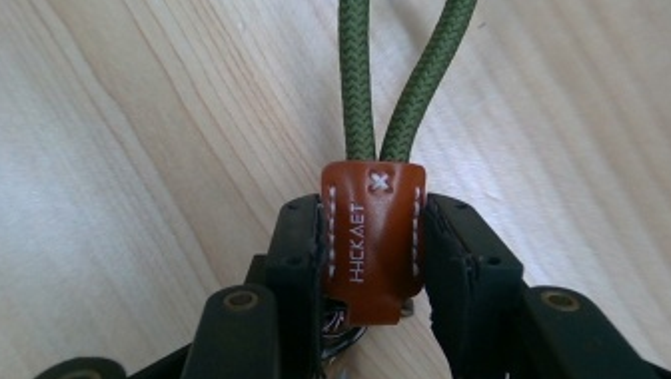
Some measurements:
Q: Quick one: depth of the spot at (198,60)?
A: 5.3in
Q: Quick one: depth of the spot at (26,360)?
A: 5.1in
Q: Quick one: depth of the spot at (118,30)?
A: 5.3in
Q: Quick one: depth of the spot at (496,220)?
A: 5.3in
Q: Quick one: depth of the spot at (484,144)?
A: 5.3in
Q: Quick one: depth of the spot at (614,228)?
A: 5.3in
